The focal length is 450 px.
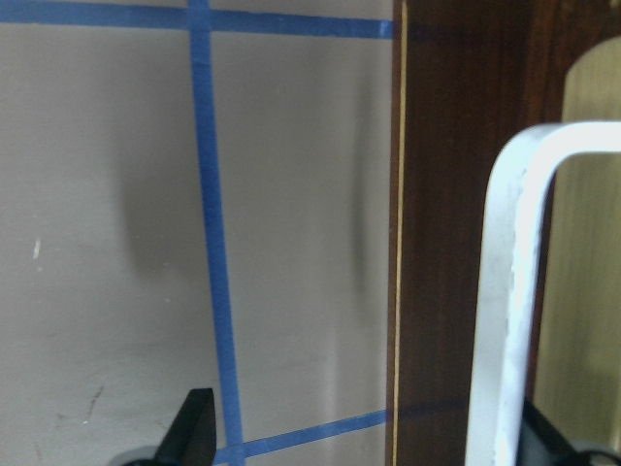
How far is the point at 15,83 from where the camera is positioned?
202mm

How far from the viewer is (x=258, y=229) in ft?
0.836

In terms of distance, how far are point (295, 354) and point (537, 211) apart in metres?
0.188

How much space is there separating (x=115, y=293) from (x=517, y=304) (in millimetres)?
196

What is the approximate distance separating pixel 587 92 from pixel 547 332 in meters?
0.092

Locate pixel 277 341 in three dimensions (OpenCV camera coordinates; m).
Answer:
(-0.025, 0.066, 0.275)

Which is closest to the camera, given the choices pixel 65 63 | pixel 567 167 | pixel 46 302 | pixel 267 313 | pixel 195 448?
pixel 195 448

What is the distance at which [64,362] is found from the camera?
238mm

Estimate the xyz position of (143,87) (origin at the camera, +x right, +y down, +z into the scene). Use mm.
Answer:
(-85, -70, 219)

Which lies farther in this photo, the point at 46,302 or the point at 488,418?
the point at 46,302

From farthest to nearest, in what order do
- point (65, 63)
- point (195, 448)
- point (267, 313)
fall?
point (267, 313) > point (65, 63) > point (195, 448)

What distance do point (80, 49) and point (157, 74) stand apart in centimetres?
3.4

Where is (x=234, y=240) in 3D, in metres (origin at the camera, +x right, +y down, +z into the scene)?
(-0.047, 0.004, 0.251)

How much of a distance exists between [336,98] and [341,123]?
0.014 metres

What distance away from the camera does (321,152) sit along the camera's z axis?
25.6 cm

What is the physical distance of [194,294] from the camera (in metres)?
0.252

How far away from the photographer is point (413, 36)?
24.0cm

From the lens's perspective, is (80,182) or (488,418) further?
(80,182)

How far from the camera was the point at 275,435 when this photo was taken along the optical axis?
29.0cm

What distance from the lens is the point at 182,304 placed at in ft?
0.822

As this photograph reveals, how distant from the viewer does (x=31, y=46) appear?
0.659ft

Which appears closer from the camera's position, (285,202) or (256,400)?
(285,202)

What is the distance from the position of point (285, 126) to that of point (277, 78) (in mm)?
25
